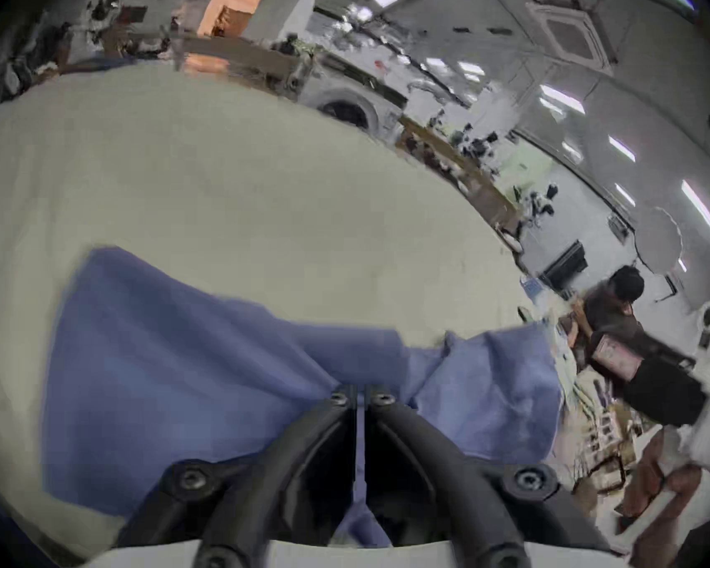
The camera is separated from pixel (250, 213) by 21.3 cm.
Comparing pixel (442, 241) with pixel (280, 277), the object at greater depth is pixel (442, 241).
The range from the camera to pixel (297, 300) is 18.3 cm.
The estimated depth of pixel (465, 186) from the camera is 402.1 cm.
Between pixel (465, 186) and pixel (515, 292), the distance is 431.6 cm.
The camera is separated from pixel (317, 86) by 97.4 cm.
